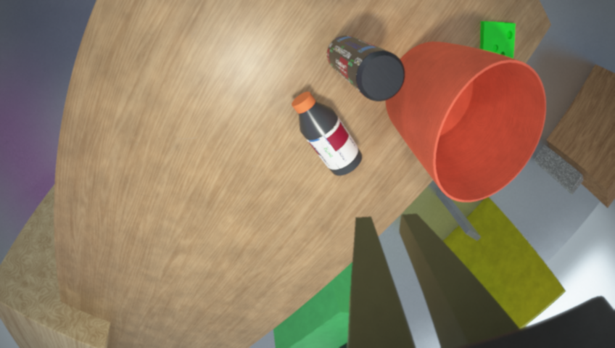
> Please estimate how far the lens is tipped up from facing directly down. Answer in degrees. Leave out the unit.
35
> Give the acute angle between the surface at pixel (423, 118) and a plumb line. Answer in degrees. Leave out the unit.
3
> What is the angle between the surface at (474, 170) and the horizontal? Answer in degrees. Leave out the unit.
87
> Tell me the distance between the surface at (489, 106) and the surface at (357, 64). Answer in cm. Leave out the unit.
29
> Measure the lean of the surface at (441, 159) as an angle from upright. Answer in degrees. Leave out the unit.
5
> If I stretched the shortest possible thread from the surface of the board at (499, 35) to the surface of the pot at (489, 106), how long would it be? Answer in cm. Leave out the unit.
2
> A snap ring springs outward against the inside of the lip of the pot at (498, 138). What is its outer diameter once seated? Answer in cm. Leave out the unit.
19
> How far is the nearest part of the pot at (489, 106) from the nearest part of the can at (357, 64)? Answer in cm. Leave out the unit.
4
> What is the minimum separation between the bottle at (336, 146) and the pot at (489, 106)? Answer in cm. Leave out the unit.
7
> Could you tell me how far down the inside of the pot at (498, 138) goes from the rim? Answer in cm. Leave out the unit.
16
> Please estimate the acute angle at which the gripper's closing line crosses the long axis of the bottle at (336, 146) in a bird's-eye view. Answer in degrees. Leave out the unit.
59
